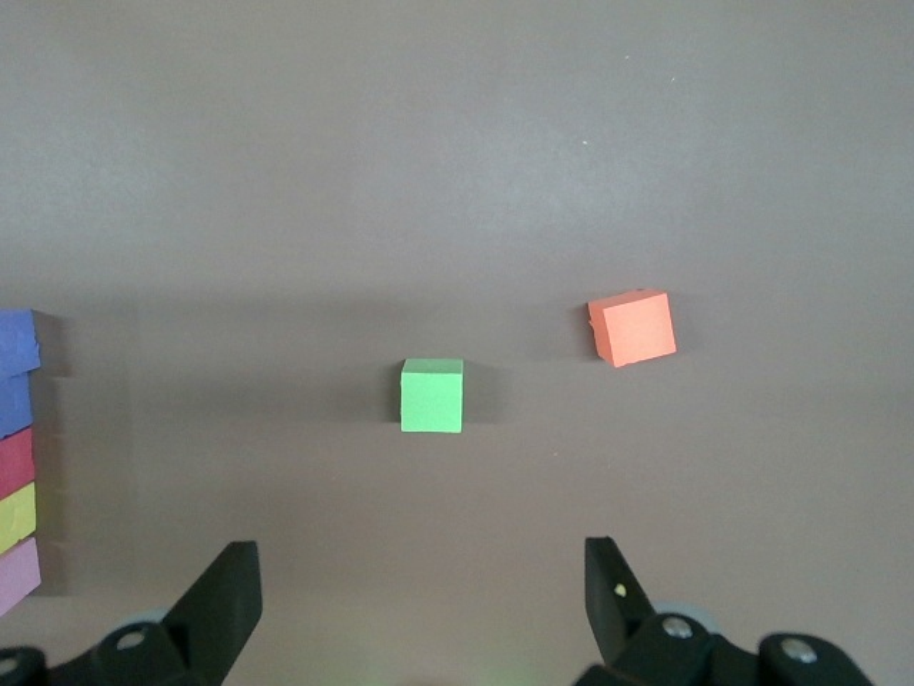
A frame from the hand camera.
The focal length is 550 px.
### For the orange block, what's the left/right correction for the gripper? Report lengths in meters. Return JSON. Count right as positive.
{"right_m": 0.176}

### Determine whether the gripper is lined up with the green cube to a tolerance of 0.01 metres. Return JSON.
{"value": false}

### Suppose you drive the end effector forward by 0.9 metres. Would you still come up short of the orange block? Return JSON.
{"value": false}

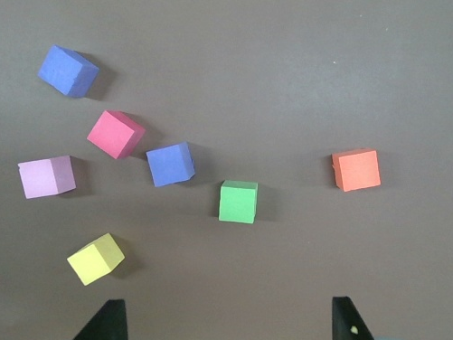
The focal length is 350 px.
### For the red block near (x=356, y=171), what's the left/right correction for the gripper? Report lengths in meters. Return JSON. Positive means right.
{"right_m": 0.183}

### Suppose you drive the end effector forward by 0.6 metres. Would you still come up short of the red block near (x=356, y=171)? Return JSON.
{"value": false}

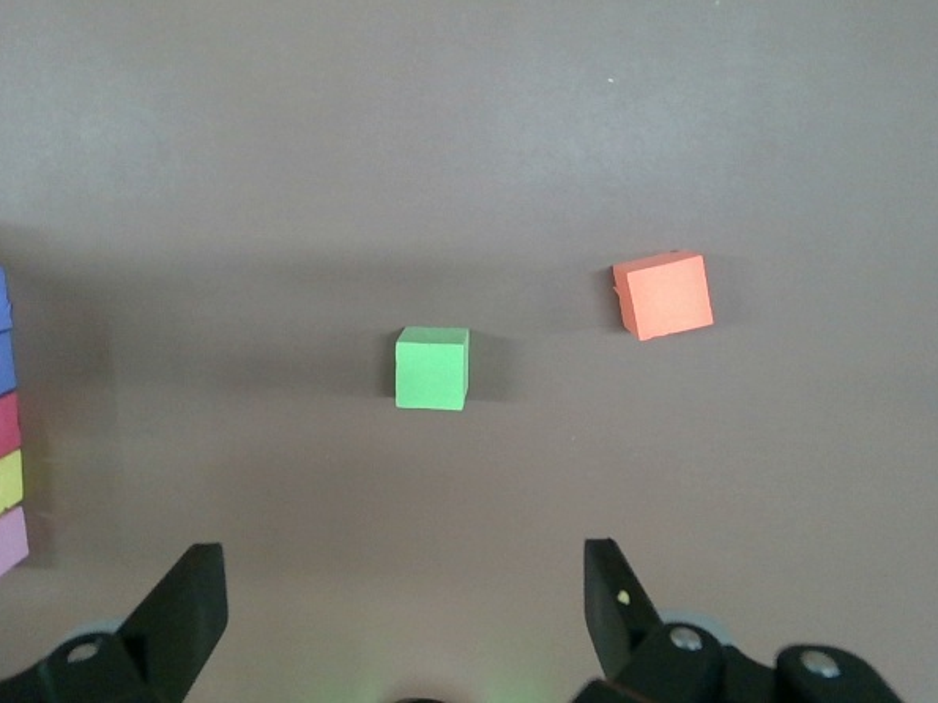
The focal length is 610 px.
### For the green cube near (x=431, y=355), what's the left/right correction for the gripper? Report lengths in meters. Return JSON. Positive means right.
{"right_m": 0.001}

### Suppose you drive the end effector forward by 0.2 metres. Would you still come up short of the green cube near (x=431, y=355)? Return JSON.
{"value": true}

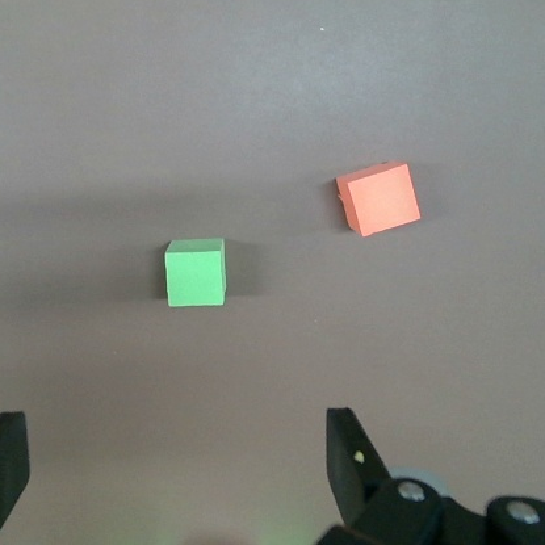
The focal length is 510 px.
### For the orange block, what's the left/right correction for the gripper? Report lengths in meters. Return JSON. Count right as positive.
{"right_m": 0.178}

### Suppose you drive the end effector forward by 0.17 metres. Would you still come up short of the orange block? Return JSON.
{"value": true}

